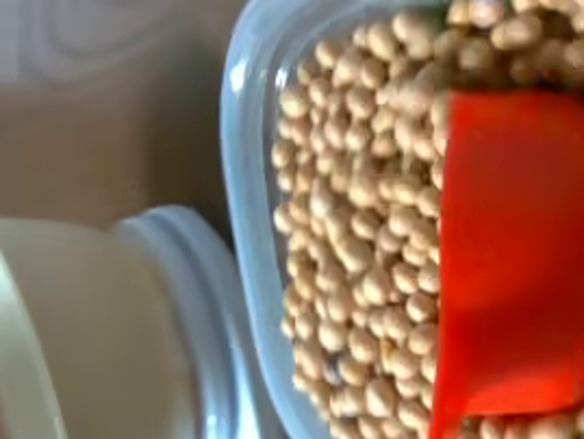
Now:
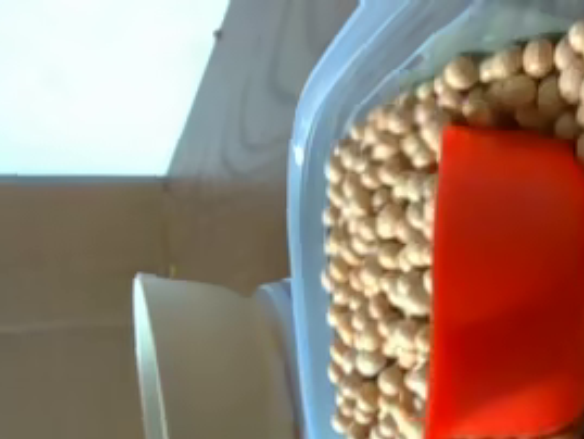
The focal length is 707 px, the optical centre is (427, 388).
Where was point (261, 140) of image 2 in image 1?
[87, 45]
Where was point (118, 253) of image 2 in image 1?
out of view
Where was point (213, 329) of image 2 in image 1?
[86, 275]
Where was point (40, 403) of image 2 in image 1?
out of view
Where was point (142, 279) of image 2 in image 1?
out of view
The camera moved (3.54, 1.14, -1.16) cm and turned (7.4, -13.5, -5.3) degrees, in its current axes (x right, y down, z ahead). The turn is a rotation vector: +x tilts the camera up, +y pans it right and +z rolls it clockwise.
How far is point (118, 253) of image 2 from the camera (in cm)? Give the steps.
Match in image 1: out of view, so can't triangulate
Depth by eye ~ 108.8 cm
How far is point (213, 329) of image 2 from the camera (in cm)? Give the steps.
Match in image 1: (86, 275)
Lens distortion: small
Without the rotation = (86, 275) rotated by (-7.4, 13.5, 5.3) degrees = (283, 352)
Shift in x = 283 - 213 = 70 px
Pixels from centre = 283 - 427 = -144 px
Depth = (focal length * move right - pixels from centre * move ahead) / shift = (707 * 3.54 - (-144) * (-1.16)) / 70 = (2502.78 - 167.04) / 70 = 2335.74 / 70 = 33.4 cm
